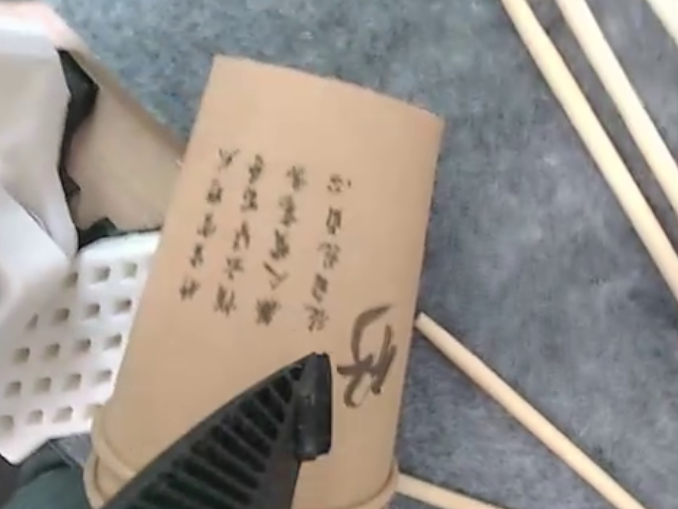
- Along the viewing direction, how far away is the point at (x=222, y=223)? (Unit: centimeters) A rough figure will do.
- Depth: 14 cm.
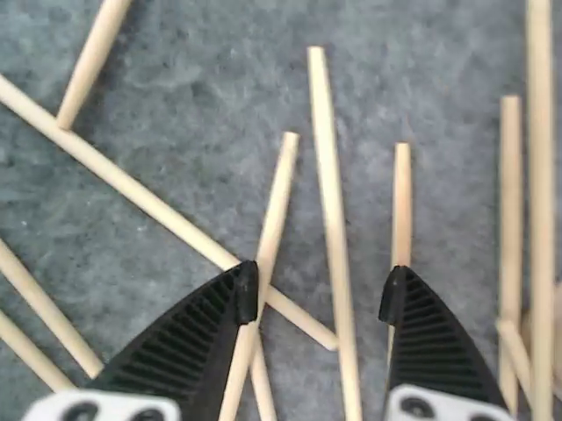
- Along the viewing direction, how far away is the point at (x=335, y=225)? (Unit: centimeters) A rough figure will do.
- Depth: 12 cm.
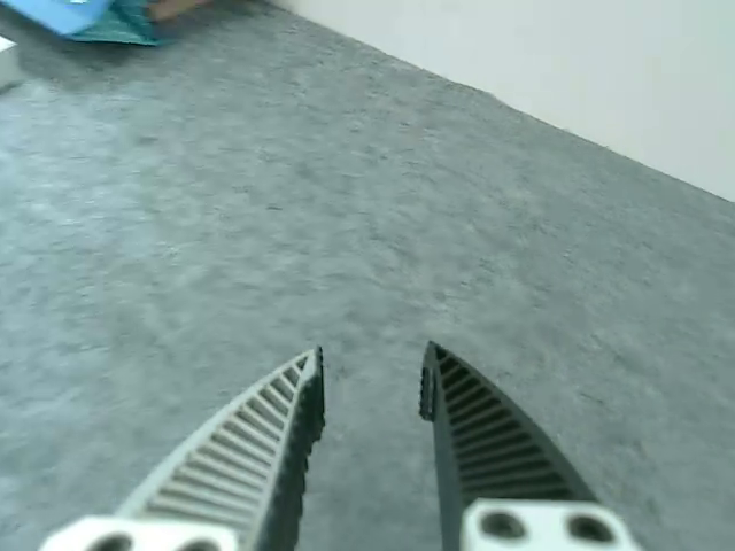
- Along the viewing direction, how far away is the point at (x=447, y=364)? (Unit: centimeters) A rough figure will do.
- Depth: 13 cm.
